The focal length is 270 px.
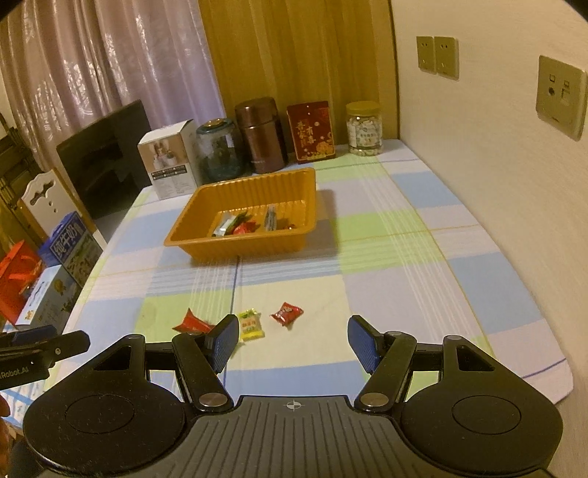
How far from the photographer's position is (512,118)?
28.3 centimetres

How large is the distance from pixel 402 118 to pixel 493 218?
46.0 centimetres

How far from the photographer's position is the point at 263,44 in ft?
1.866

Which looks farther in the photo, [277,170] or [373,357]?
[277,170]

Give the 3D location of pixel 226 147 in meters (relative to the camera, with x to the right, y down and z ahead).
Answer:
(-0.180, -0.281, 0.667)

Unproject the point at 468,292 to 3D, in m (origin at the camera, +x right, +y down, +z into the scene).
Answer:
(0.257, 0.056, 0.349)

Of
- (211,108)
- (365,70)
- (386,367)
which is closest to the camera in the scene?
(386,367)

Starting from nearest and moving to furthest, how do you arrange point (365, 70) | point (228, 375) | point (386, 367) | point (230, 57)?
point (386, 367)
point (228, 375)
point (230, 57)
point (365, 70)

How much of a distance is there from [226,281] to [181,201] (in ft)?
1.169

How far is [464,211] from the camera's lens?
1.574ft

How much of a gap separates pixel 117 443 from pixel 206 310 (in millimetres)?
398

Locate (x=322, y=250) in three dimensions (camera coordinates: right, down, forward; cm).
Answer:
(4.7, -0.7, 46.9)

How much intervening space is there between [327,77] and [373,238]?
496 mm

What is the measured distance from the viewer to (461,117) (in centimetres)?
42.2

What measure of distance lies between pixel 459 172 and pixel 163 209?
73.7 centimetres

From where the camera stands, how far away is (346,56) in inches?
23.72

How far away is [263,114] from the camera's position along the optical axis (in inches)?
24.62

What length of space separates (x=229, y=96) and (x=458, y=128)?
59.3 cm

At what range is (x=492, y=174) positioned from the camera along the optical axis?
1.246ft

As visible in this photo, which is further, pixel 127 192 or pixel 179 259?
pixel 127 192

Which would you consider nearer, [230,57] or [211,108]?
[230,57]

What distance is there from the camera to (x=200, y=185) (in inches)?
28.35

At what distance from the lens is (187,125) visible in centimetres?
64.7
